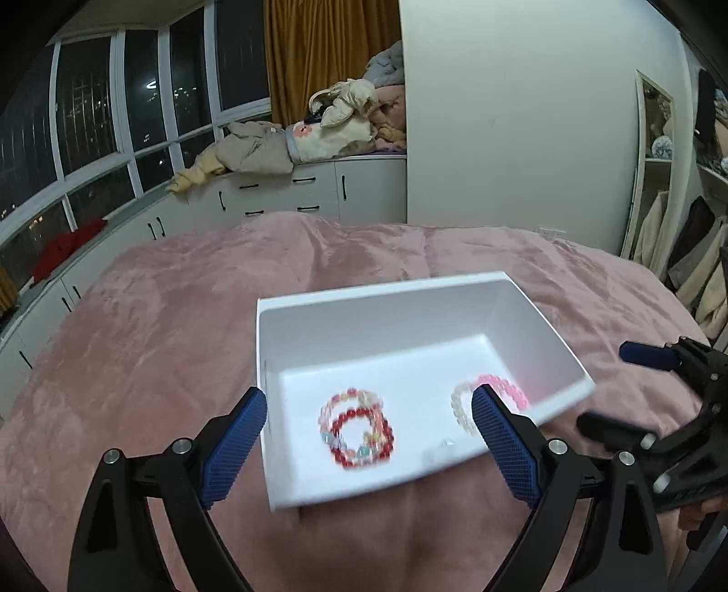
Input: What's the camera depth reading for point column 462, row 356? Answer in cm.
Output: 34.8 cm
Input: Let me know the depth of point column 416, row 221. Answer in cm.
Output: 113.7 cm
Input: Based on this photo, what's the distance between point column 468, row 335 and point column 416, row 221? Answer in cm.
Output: 88.3 cm
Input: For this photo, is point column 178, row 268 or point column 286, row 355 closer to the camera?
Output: point column 286, row 355
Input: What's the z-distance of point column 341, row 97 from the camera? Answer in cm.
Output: 107.8 cm
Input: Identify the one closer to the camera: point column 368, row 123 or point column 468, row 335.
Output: point column 468, row 335
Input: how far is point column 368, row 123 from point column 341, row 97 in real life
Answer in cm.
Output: 20.3 cm
